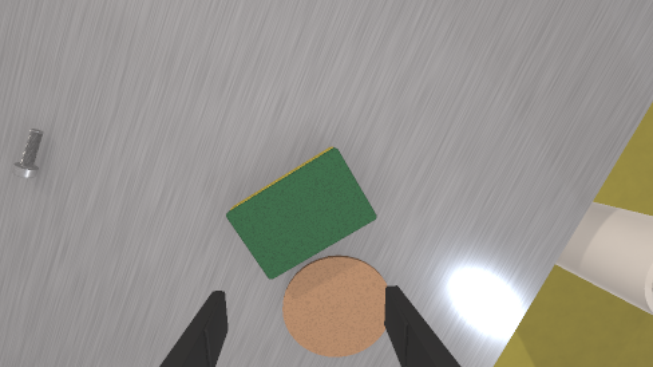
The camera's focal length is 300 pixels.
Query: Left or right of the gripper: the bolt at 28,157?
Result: I'd say left.
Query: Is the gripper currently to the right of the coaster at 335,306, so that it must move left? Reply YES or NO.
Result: NO
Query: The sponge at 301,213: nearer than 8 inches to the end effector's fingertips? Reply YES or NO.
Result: YES
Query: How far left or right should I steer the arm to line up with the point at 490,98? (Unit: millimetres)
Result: Roughly 156 millimetres right.
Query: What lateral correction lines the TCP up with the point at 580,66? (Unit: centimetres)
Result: Something like 22.8 centimetres right.
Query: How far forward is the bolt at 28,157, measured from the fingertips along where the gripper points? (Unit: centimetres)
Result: Roughly 12.8 centimetres.
